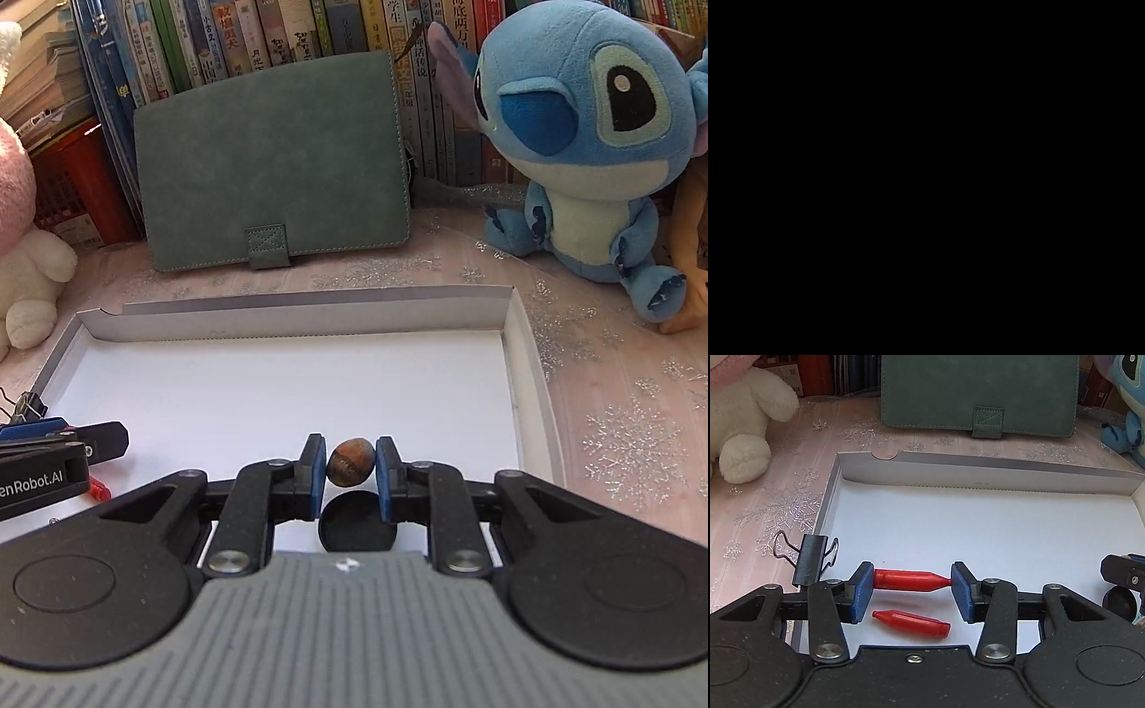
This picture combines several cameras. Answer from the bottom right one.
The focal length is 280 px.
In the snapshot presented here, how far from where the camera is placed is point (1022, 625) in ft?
0.566

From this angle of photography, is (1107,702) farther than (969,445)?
No

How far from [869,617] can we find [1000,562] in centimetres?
9.7

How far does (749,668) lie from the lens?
0.162 ft

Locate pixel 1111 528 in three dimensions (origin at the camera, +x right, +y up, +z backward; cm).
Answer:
(17.0, -0.2, -22.3)

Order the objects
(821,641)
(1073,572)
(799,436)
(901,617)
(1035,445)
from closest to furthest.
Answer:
(821,641), (901,617), (1073,572), (799,436), (1035,445)

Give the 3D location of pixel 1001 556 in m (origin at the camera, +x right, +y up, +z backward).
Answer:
(0.054, -0.019, -0.201)

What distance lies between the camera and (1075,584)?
7.57 inches

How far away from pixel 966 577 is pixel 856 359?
27.9 centimetres

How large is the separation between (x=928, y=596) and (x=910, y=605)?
13 millimetres

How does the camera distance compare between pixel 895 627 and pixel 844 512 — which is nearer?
pixel 895 627

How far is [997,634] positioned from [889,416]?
23.9cm

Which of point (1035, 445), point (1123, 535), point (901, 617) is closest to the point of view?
point (901, 617)

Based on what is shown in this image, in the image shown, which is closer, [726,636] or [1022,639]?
[726,636]

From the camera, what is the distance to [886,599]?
17.6 cm

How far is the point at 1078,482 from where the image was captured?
0.231m

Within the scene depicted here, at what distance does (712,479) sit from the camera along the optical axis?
21.1 centimetres

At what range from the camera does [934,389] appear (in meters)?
0.248

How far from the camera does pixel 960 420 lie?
0.870 ft

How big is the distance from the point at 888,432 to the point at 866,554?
0.454 ft

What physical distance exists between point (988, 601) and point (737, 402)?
9.71 inches

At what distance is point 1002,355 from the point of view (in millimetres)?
235

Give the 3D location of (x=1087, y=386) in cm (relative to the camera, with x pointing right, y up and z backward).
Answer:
(22.7, 19.3, -31.1)
